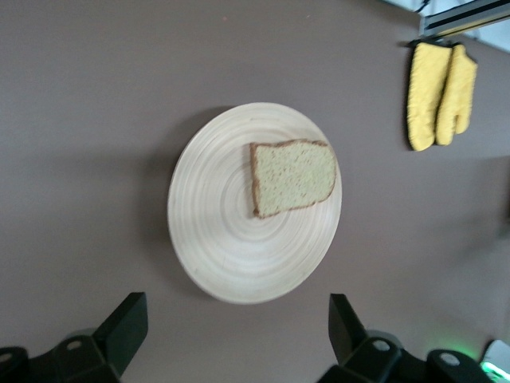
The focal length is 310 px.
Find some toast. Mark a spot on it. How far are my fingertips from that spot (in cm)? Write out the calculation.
Where the fingertips would meet: pixel (238, 311), depth ≈ 16.4 cm
Toast: pixel (292, 177), depth ≈ 48.6 cm
Ahead = object depth - fingertip depth = 48.6 - 16.4 = 32.2 cm
Right of the fingertips ≈ 6.4 cm
Down from the fingertips ≈ -9.0 cm
Total distance = √(ahead² + right² + down²) = √(32.2² + 6.4² + (-9.0)²) = 34.0 cm
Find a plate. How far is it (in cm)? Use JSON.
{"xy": [224, 239], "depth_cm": 46.2}
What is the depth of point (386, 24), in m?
0.606
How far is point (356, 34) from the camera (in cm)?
57.0
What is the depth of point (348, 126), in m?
0.590
